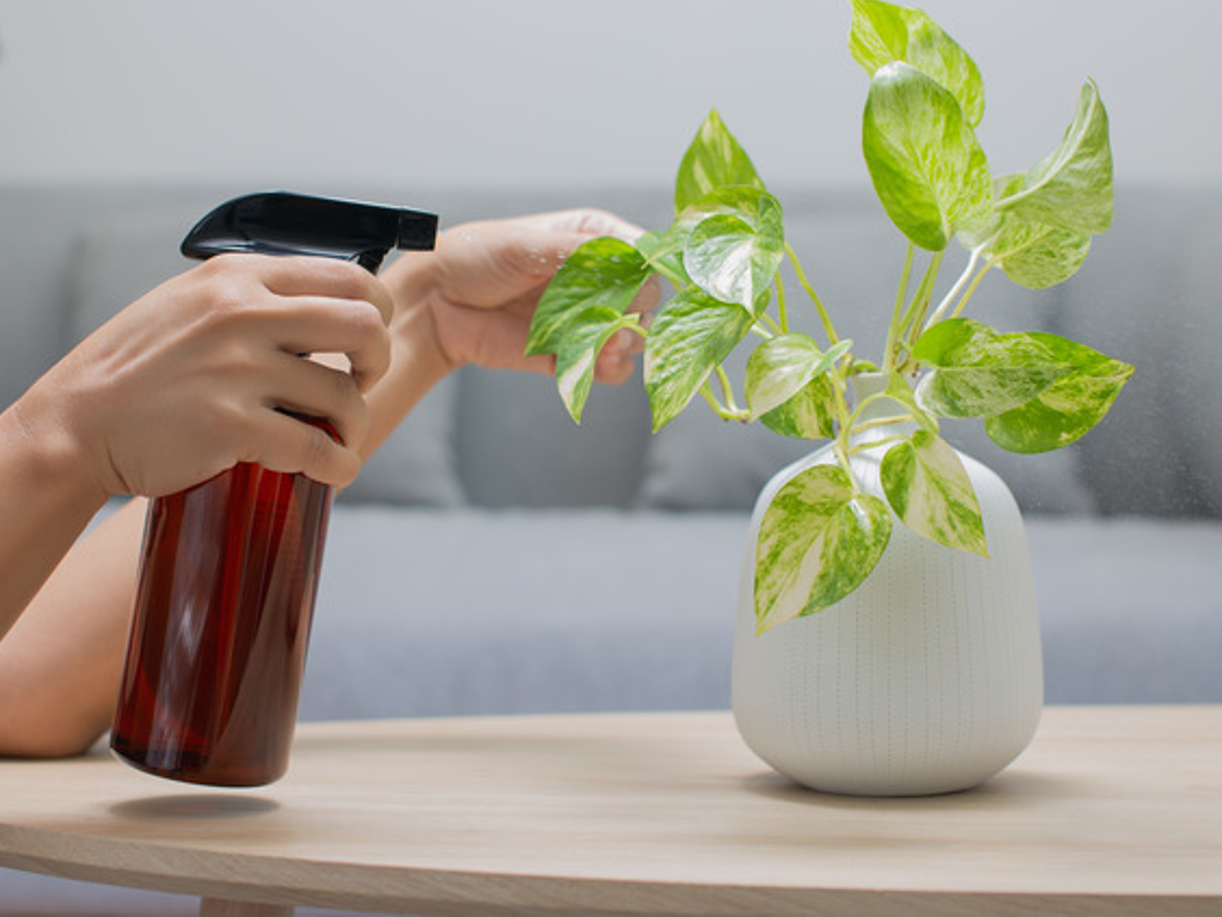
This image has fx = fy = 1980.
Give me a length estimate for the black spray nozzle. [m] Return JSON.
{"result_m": 0.094}
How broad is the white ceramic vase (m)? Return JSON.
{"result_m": 0.135}
